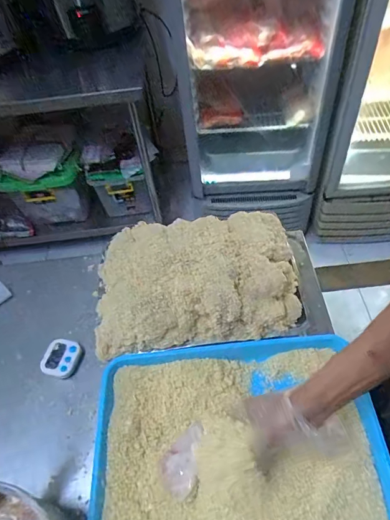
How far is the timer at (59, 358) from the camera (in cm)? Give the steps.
Edge pixels: (70, 340), (53, 377)
Real span ≈ 7.4 cm
Apparent span = √((70 - 53)² + (377 - 340)²) = 41 px
Focal length ≈ 370 px
Distance from the camera = focal length × real span / apparent span = 370 × 7.4 / 41 = 66.8 cm
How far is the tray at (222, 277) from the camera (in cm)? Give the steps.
Edge pixels: (95, 310), (316, 279)
Real span ≈ 41.1 cm
Apparent span = √((316 - 95)² + (310 - 279)²) = 223 px
Distance from the camera = focal length × real span / apparent span = 370 × 41.1 / 223 = 68.2 cm
